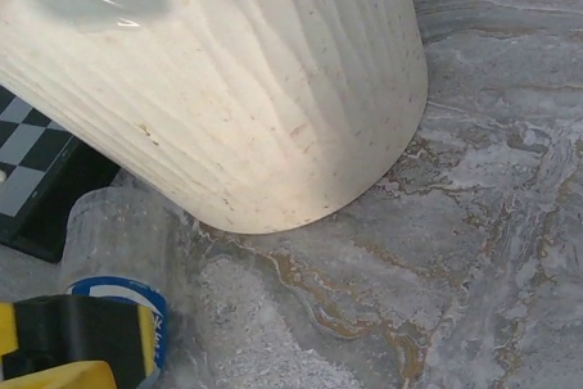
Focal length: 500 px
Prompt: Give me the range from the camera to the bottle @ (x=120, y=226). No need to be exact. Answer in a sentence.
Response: From where the picture was taken, the bottle @ (x=120, y=226) is about 15 inches away.

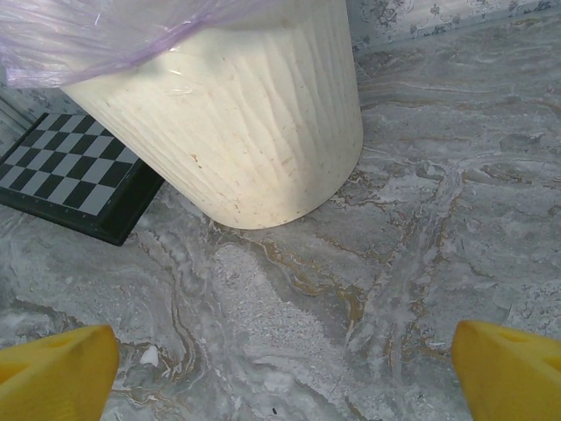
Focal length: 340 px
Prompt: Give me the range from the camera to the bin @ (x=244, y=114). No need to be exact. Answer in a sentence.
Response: From where the picture was taken, the bin @ (x=244, y=114) is about 9 inches away.

